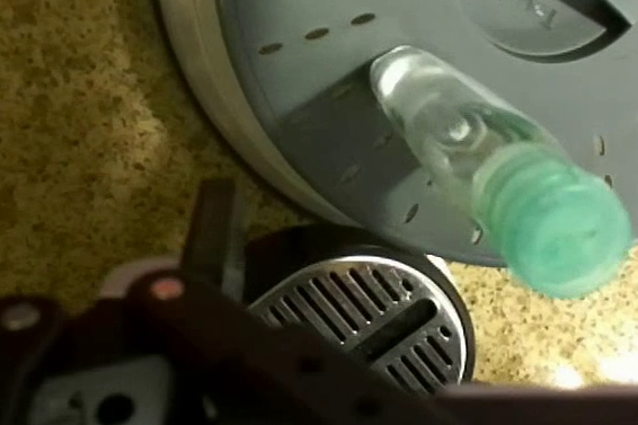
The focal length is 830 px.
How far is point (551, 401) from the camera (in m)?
0.097
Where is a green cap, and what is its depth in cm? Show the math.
Location: (554, 220)
Edge pixels: (475, 175), (618, 267)
Size in the image = sqrt((618 - 475)**2 + (267 - 175)**2) = 170 px
Actual size ~ 3.3 cm
Distance = focal length * actual size / size in the image = 830 * 3.3 / 170 = 16.1 cm
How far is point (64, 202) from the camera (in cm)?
33.8
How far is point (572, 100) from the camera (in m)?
0.265
